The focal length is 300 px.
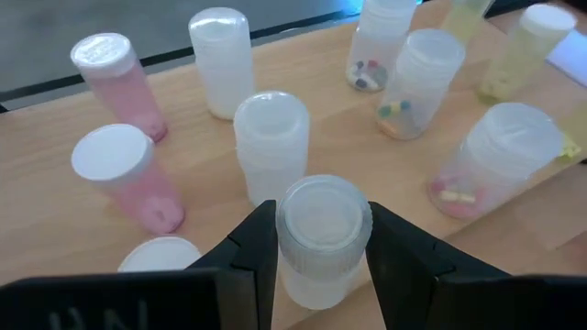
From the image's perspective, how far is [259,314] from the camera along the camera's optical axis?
6.7 cm

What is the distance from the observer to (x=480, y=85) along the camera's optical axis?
0.735 ft

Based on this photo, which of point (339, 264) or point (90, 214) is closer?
point (339, 264)

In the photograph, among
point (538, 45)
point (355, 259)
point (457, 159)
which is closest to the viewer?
point (355, 259)

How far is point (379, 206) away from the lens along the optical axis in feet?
0.329

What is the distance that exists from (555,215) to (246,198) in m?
0.234

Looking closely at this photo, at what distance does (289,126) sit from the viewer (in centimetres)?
12.3

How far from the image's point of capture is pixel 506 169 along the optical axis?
12.9cm

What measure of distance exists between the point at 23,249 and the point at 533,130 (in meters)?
0.250

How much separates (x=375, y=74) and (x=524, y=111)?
100mm

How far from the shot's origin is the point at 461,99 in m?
0.221

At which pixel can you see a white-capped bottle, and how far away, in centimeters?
(323,236), 9.2 centimeters

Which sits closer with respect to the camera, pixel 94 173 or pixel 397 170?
pixel 94 173

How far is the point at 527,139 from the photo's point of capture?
0.125m

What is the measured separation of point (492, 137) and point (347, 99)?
0.353ft

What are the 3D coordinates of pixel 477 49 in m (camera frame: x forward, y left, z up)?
(0.255, -0.157, 0.103)

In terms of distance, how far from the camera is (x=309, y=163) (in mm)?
186

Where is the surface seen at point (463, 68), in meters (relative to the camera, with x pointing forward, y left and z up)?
(0.241, -0.137, 0.082)
